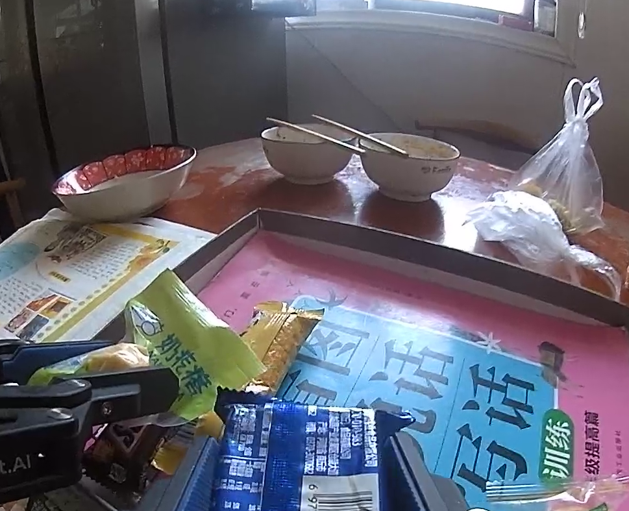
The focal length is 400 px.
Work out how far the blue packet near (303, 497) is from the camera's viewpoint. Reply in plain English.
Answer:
Its depth is about 93 mm.
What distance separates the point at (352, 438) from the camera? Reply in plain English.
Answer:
That's 108 mm.
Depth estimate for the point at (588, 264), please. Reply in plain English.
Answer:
I'd estimate 252 mm.
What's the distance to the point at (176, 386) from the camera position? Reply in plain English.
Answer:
Roughly 145 mm from the viewpoint.
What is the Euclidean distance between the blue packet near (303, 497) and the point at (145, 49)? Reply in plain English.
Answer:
Somewhere around 913 mm.
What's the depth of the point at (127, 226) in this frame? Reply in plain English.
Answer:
The depth is 380 mm.
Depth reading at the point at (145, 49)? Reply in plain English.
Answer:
Depth: 741 mm.
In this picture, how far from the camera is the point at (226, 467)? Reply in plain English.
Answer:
Looks like 103 mm.
